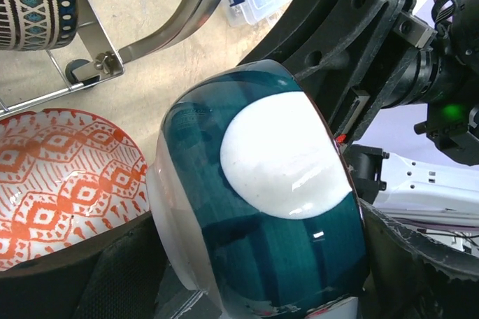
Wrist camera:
Question: How far would the fingers have to move in a straight line to touch the orange diamond-patterned bowl at pixel 63,165? No need to be exact. Say it as you would aloud.
Answer: eighteen centimetres

Question: How far would the fingers have to move in a straight line to touch the blue patterned bowl at pixel 256,214? No need to be exact. Say it as you would aloud.
Answer: six centimetres

